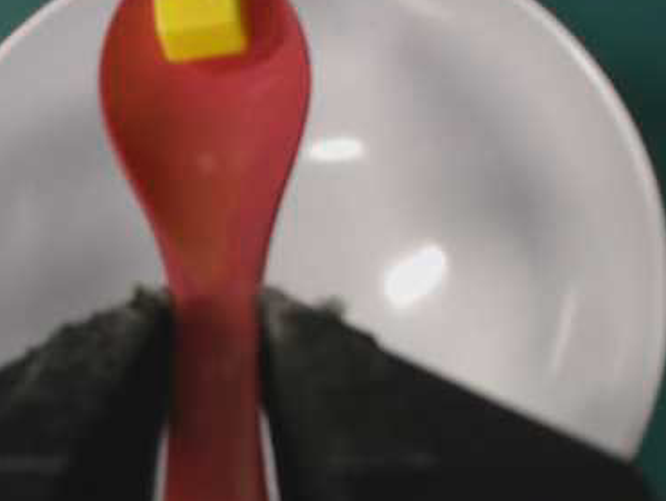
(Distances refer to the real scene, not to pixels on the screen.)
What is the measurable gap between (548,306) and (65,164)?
0.119 metres

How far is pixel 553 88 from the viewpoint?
255 mm

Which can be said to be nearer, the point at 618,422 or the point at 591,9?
the point at 618,422

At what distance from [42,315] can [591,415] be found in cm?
12.7

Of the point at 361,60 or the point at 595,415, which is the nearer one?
the point at 595,415

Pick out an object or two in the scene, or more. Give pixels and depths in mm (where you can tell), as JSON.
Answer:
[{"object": "yellow hexagonal prism block", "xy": [200, 15]}, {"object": "white bowl", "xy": [492, 194], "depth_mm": 280}, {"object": "pink-red soup spoon", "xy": [205, 157]}]

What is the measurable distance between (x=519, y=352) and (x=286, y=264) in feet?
0.200

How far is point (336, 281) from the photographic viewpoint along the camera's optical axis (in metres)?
0.288

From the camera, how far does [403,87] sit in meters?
0.286

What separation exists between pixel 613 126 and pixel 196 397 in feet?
0.399

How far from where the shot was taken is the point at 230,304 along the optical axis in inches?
6.49

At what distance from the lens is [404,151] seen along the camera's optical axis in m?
0.291

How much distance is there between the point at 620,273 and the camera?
241 mm

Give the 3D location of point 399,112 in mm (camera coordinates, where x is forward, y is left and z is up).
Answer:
(289, -16, 34)

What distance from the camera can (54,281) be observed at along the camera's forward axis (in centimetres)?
27.7

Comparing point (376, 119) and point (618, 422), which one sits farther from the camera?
point (376, 119)

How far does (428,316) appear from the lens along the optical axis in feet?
0.933

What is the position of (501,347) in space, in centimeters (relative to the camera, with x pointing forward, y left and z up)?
(27.3, -3.9, -2.2)
